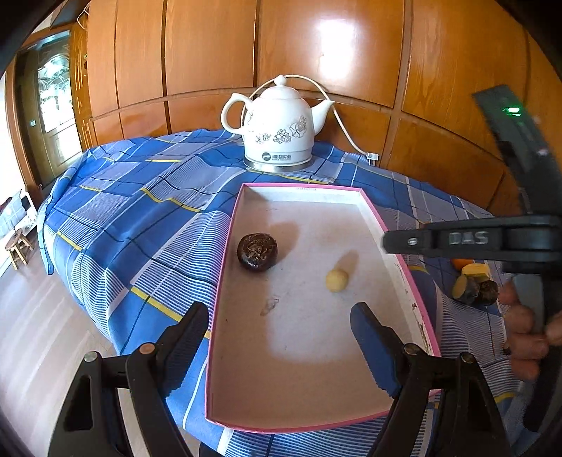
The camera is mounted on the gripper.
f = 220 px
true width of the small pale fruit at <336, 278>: 0.023 metres
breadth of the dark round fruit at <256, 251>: 0.043 metres
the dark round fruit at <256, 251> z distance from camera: 0.219 metres
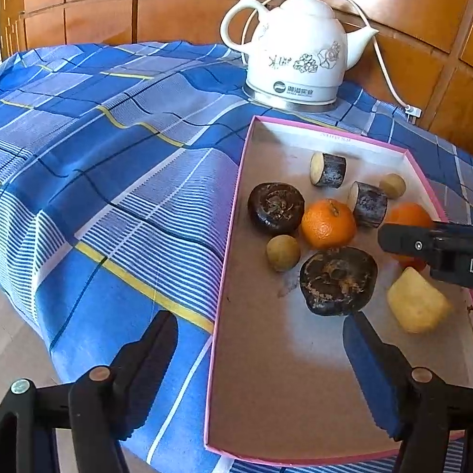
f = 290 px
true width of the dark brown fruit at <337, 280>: 0.048 metres
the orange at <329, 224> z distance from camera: 0.195 metres
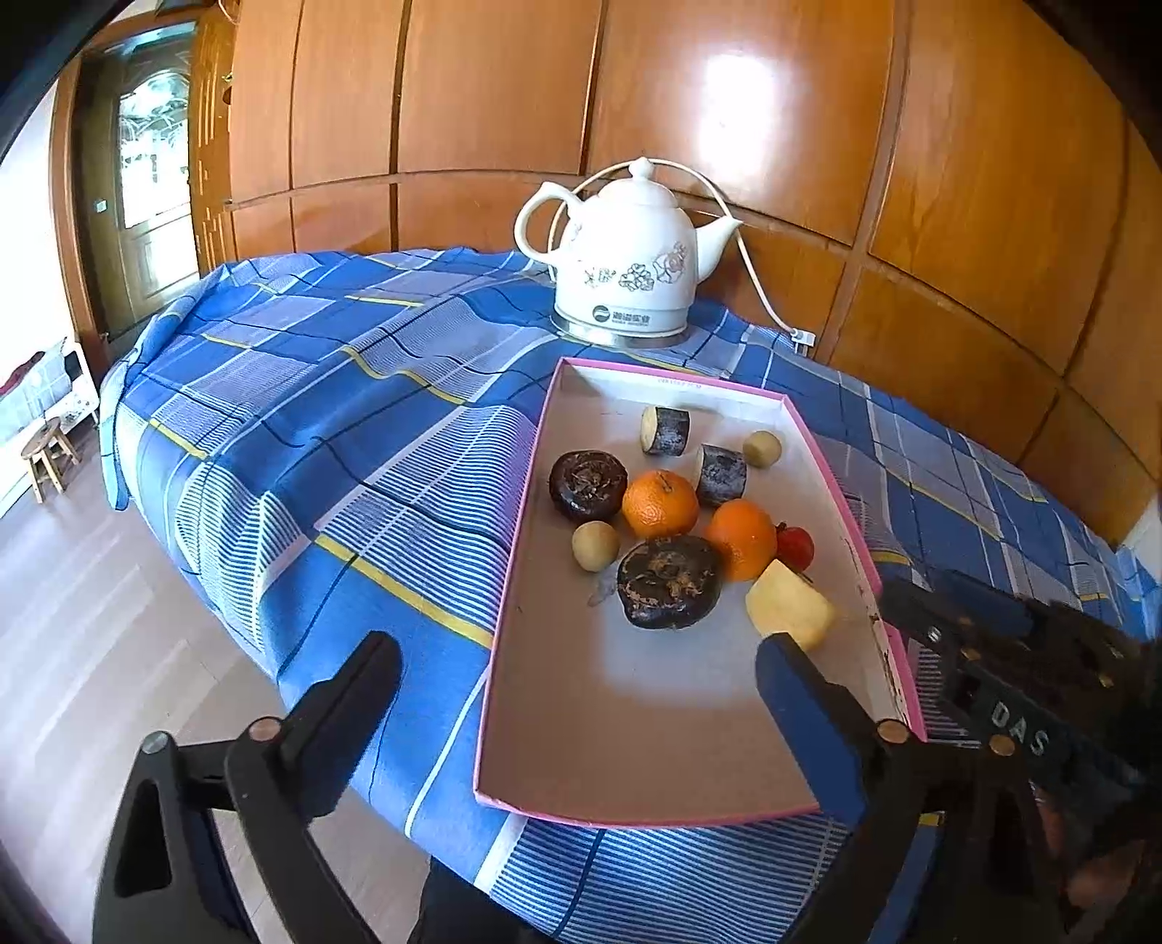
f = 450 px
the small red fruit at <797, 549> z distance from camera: 0.220 metres
